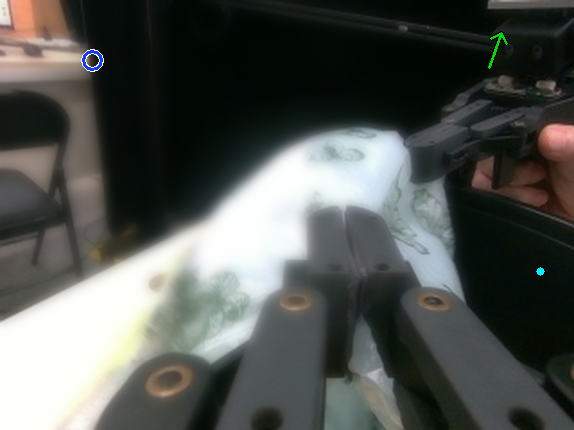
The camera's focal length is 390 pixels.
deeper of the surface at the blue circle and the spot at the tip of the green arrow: the surface at the blue circle
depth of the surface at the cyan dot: 10 in
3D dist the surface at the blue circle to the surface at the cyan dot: 53 in
